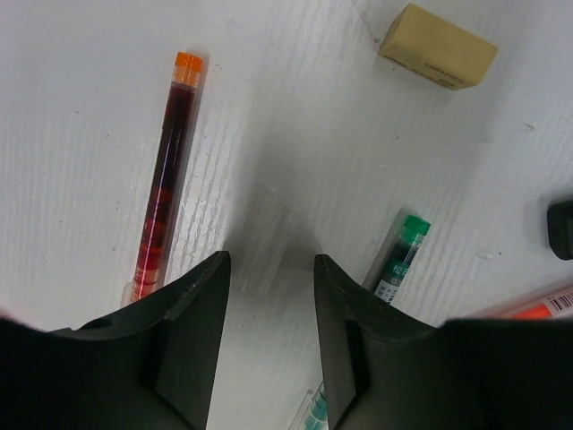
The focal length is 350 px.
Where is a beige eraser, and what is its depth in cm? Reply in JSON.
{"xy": [426, 44], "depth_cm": 10.9}
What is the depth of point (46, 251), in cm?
15.2
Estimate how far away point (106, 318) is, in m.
0.079
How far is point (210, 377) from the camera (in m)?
0.113
